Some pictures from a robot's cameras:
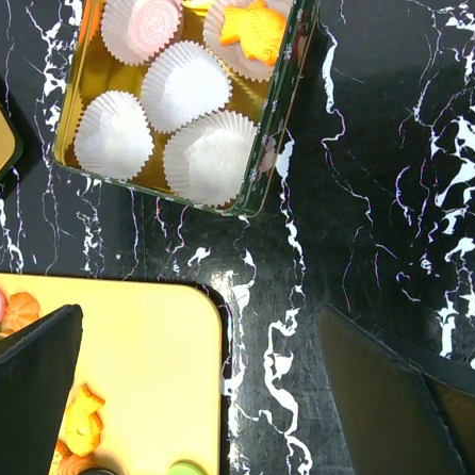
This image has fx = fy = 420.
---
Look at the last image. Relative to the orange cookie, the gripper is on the right.
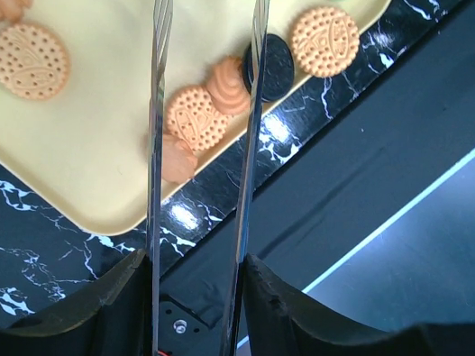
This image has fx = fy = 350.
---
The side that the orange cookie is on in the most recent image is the right.
